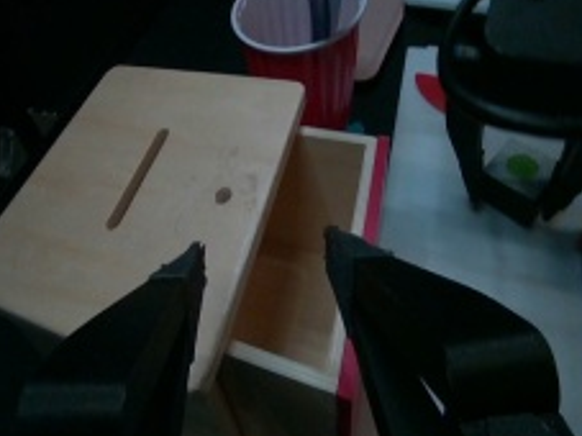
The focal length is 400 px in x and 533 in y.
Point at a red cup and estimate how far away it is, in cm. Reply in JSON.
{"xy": [270, 16], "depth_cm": 29.9}
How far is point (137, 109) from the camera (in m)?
0.232
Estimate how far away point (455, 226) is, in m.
0.260
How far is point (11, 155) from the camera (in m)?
0.358
